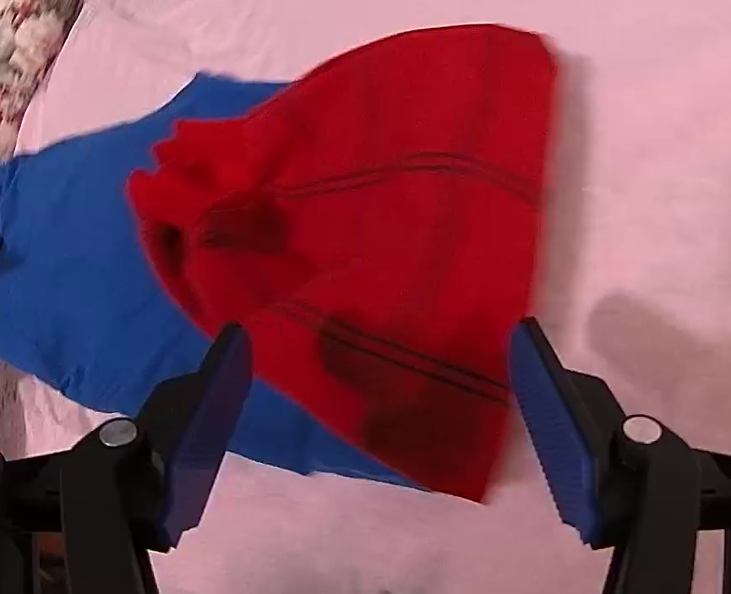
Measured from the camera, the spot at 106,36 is 46.0 cm away.
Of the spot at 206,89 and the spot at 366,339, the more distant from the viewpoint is the spot at 206,89.
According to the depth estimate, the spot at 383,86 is 17.4 cm from the camera.
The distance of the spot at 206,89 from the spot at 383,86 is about 15.7 cm.
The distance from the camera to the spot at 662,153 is 15.8 cm.
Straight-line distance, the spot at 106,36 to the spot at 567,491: 58.0 cm.
